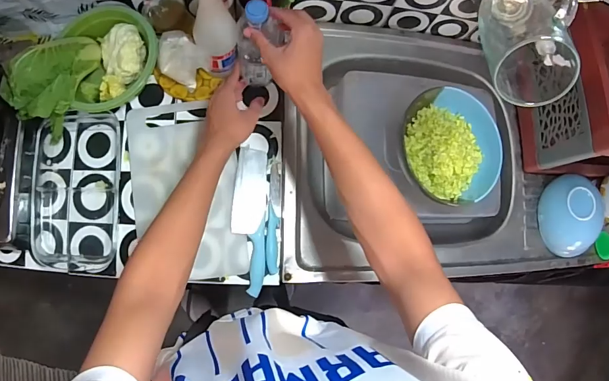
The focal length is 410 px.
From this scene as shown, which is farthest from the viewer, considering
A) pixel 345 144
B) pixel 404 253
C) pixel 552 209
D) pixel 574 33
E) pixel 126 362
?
pixel 552 209

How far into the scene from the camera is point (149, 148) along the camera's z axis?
71.2cm

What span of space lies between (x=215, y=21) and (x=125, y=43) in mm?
208

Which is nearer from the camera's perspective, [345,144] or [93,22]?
[345,144]

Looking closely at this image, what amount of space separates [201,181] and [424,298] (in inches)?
12.05

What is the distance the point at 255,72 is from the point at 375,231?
1.312 ft

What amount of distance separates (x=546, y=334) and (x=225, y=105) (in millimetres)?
2023

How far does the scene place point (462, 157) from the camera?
0.69 metres

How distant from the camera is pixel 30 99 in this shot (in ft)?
1.72

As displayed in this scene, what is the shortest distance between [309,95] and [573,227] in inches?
27.06

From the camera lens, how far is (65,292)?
57.38 inches

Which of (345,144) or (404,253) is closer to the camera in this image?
(404,253)

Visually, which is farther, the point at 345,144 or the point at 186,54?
the point at 186,54

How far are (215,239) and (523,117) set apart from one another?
0.71 meters

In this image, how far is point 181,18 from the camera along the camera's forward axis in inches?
26.52

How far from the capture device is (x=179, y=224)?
0.46 metres

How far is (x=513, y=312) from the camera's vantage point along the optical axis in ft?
5.58

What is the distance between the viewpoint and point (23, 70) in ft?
1.65

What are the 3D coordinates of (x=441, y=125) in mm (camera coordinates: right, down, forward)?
(251, -115, 701)

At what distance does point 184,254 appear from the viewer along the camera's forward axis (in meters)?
0.45

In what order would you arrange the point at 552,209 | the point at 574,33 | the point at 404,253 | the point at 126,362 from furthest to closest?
the point at 552,209 > the point at 574,33 > the point at 404,253 > the point at 126,362

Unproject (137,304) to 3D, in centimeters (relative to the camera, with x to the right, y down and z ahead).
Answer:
(-16.2, 11.4, 36.4)

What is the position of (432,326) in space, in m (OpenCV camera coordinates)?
(0.124, 0.126, 0.354)
